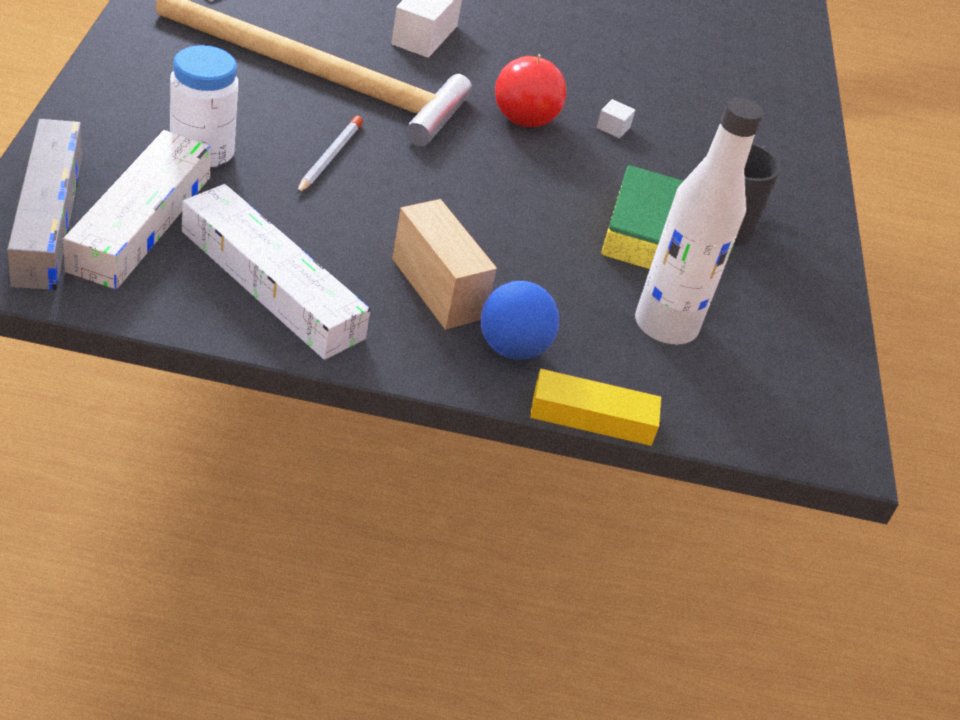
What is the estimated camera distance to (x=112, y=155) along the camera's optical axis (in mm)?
1253

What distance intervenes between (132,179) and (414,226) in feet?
0.826

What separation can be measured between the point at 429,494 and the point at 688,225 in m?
0.827

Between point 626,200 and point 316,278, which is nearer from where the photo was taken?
point 316,278

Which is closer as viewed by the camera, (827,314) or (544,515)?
(827,314)

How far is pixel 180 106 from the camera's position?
1.215 meters

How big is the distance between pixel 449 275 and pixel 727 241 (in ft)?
0.773

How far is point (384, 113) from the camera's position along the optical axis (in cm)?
138.2

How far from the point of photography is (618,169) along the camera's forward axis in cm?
138.3

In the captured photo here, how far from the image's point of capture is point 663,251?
1150mm

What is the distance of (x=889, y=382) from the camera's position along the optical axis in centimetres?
219.0

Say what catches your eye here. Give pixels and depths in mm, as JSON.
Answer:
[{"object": "box", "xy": [275, 271], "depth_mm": 1120}]

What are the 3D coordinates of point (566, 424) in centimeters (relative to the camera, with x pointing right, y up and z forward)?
(7.1, -5.3, 109.8)

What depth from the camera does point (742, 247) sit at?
52.04 inches

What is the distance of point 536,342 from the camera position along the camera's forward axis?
1109 mm

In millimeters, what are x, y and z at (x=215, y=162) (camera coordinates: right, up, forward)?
(-249, 186, 1256)

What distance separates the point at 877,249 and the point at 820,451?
1.429 metres

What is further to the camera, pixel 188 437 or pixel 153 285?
pixel 188 437
